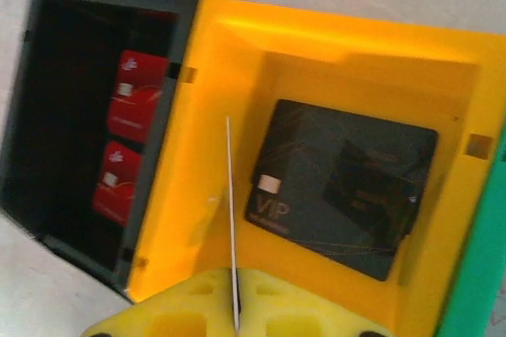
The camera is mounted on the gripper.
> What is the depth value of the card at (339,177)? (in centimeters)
21.4cm.
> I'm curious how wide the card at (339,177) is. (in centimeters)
8.9cm.
